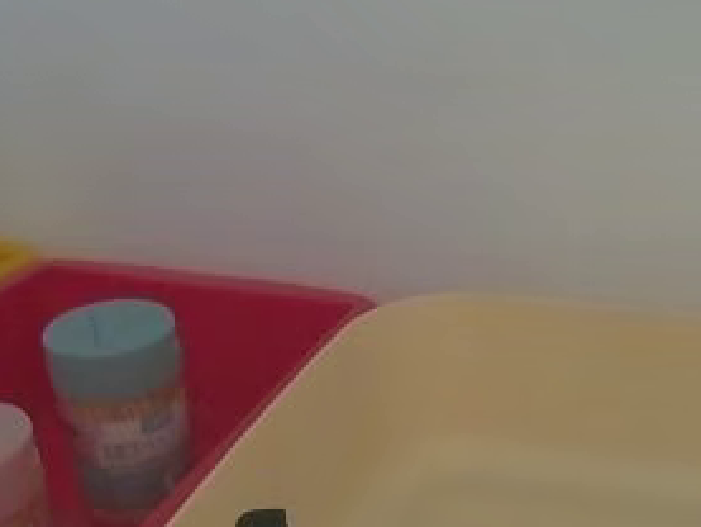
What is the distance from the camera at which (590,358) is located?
1.314 feet

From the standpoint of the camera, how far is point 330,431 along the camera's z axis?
38.2cm

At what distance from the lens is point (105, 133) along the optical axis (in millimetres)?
513

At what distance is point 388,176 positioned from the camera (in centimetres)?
45.5

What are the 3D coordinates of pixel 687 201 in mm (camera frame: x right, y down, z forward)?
(138, -26, 399)

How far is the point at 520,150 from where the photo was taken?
0.423 metres

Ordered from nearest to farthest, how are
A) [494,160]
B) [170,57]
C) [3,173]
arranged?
[494,160], [170,57], [3,173]

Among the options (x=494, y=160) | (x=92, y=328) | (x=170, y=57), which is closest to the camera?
(x=92, y=328)

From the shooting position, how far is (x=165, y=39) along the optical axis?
480 millimetres

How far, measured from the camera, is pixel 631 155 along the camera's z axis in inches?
15.87

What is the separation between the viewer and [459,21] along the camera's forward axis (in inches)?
16.39

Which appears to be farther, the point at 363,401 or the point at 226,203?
the point at 226,203

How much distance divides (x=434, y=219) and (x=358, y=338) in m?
0.078

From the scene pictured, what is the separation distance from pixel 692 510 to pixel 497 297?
119mm

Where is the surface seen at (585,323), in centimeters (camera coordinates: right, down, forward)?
(9.5, 2.4, 39.4)

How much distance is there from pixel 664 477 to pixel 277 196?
221 mm

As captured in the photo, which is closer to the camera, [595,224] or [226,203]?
[595,224]

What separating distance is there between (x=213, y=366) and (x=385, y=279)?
0.293 ft

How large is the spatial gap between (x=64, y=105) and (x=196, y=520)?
0.951ft

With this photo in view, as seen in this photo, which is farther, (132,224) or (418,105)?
(132,224)

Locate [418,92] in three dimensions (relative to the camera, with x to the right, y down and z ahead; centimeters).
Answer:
(3.0, -7.3, 43.5)

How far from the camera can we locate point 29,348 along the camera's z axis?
47.8 cm

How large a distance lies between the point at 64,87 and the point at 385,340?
21.7 centimetres
